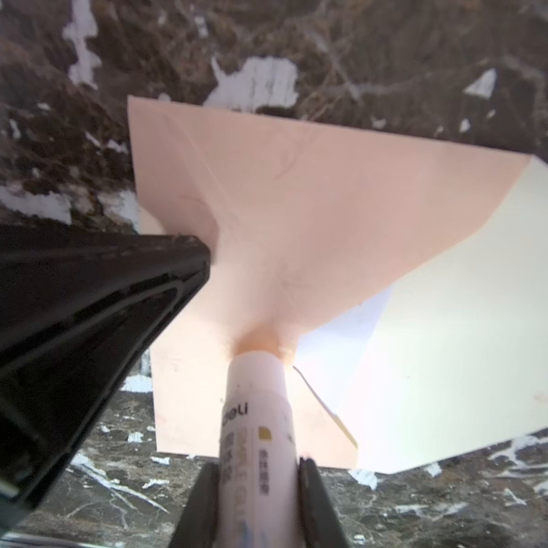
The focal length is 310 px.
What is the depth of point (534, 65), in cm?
7.8
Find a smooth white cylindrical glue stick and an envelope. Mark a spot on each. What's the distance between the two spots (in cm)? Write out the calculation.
Smooth white cylindrical glue stick: pixel (258, 446), depth ≈ 8.7 cm
Envelope: pixel (392, 248), depth ≈ 10.3 cm
Difference in the image plane ≈ 7.0 cm
Depth difference = 10.3 − 8.7 = 1.6 cm
Total distance = √(difference in the image plane² + depth difference²) = √(7.0² + 1.6²) = 7.2 cm
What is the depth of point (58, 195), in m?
0.100
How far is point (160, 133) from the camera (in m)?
0.089
